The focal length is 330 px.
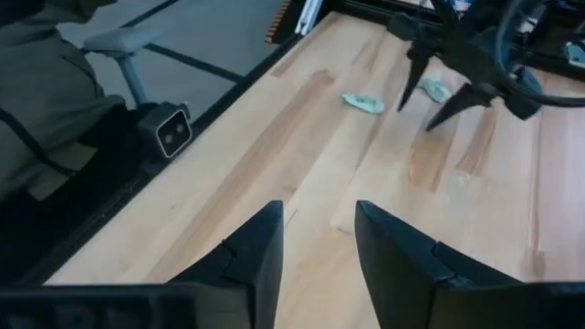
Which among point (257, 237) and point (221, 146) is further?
point (221, 146)

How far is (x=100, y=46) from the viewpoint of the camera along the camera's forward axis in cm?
74.1

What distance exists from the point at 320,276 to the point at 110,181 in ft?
1.300

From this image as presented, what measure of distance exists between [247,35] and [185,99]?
0.721 metres

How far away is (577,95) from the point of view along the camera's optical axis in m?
0.482

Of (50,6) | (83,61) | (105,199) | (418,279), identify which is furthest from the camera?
(83,61)

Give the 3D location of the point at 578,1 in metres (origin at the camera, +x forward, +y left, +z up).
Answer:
(0.451, -0.397, 0.226)

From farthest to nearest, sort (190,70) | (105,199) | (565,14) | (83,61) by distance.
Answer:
(190,70)
(83,61)
(565,14)
(105,199)

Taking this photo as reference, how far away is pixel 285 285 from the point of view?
28.8 cm

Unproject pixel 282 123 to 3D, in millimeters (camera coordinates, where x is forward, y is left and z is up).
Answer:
(421, 13, 52)

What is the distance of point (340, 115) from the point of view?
434 millimetres

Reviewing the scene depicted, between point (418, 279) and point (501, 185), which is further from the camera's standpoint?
point (501, 185)

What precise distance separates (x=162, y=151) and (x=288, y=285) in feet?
0.622

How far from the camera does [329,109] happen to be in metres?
0.441

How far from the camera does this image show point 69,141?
56.8 cm

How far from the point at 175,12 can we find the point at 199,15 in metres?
0.183

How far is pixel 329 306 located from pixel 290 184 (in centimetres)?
13.0

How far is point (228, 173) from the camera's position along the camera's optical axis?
36.6 centimetres

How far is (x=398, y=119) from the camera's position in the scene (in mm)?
432

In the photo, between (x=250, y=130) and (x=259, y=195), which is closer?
(x=259, y=195)

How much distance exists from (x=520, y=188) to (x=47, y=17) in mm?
769

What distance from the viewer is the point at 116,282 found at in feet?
0.936

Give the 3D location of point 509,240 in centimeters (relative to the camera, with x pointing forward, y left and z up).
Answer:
(32.2, -21.3, -7.5)
